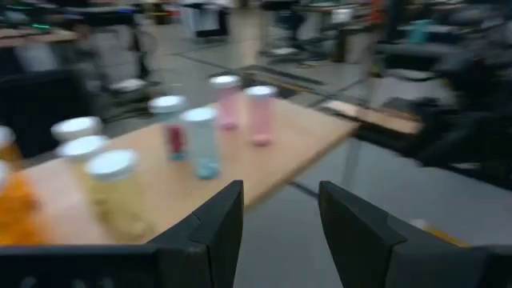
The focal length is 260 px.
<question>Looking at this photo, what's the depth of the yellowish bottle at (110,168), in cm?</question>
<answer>15.6</answer>
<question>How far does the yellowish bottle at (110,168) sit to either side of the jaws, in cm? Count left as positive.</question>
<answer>9.9</answer>
